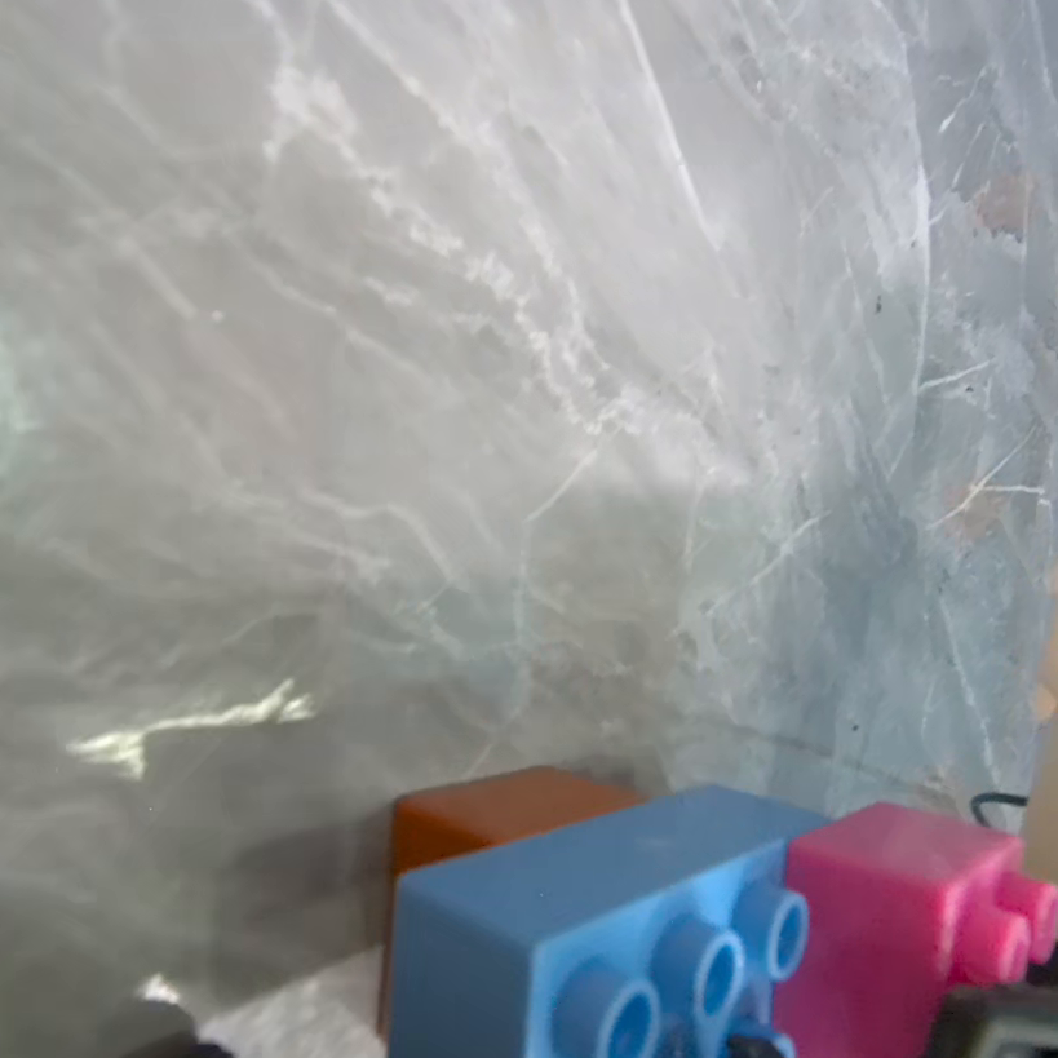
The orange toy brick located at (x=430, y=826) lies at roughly 11.0 centimeters from the camera.
